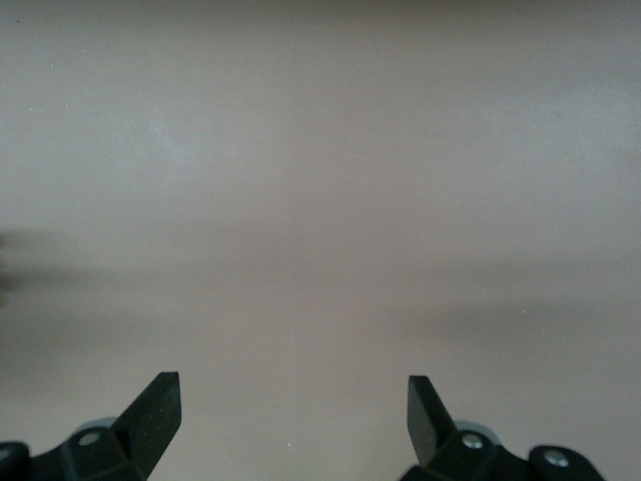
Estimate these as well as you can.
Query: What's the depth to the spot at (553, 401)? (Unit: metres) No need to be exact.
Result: About 0.61 m.
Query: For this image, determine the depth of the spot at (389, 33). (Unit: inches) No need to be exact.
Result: About 21 in from the camera.
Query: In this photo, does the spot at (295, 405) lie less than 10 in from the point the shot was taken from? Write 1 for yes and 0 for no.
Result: 0
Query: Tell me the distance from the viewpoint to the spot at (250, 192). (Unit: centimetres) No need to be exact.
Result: Close to 58 cm.
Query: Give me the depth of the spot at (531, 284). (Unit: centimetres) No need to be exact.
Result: The spot at (531, 284) sits about 58 cm away.
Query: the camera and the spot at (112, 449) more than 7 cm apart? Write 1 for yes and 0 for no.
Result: 1
